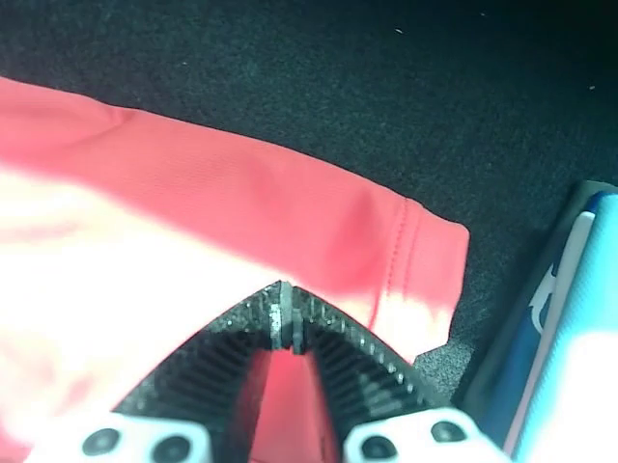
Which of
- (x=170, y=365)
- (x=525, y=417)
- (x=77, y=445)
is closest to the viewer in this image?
(x=77, y=445)

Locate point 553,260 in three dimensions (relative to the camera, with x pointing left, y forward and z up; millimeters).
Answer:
(-105, 185, -15)

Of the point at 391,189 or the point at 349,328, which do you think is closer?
the point at 349,328

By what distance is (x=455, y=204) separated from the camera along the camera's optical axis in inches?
7.89

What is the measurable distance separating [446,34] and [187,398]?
7.19 inches

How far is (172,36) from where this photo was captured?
0.191 meters

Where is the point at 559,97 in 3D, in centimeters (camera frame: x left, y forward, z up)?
(-11.6, 19.9, 5.8)

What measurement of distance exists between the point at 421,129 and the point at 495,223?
2.16 inches

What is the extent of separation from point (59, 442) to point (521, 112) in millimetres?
207

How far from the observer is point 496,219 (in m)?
0.202

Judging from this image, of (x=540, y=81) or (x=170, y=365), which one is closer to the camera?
(x=170, y=365)

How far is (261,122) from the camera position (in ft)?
0.640

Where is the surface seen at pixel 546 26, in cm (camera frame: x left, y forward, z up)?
(-10.9, 19.7, 8.9)

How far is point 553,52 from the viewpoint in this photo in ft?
0.649

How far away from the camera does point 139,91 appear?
7.55 inches

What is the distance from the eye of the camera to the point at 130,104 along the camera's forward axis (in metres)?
0.192

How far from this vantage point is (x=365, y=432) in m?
0.076

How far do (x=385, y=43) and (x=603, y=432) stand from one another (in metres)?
0.170

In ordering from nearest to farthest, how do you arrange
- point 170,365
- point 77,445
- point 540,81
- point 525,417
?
point 77,445 → point 170,365 → point 525,417 → point 540,81

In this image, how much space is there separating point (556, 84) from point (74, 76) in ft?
0.700

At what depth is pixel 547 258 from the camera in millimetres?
193

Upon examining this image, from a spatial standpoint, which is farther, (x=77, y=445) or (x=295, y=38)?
(x=295, y=38)
